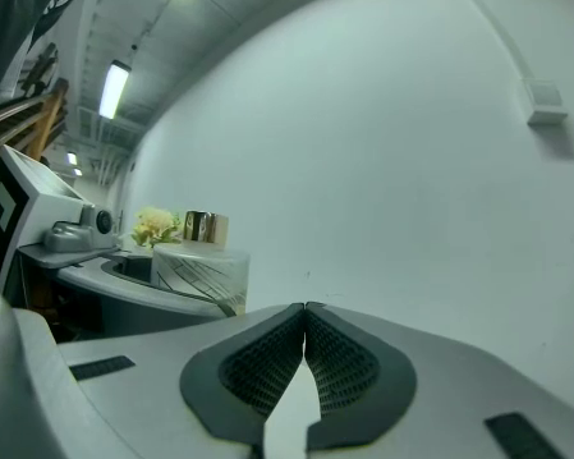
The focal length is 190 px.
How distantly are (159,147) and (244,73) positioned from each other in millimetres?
1161

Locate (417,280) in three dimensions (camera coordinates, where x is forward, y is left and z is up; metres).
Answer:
(0.324, -0.249, -0.107)

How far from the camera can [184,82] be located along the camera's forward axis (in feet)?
4.463

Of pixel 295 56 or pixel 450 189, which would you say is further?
pixel 295 56

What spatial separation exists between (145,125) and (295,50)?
274.0cm

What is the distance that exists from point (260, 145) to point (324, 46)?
0.417 meters

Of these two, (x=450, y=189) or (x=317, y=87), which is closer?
(x=450, y=189)

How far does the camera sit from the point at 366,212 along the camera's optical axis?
39.6cm

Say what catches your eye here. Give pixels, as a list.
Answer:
- bottle (201,271)

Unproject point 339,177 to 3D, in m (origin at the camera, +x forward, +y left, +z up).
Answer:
(0.438, -0.126, 0.125)

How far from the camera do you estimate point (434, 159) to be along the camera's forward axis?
30.0cm

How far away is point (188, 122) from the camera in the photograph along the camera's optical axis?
109.6 centimetres

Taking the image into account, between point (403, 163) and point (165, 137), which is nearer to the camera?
point (403, 163)

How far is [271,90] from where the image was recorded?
61.0 centimetres

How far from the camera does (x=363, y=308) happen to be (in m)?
0.392

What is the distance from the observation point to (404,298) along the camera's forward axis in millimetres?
338

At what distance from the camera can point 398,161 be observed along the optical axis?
34.9 cm

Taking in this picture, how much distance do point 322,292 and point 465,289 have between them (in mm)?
307
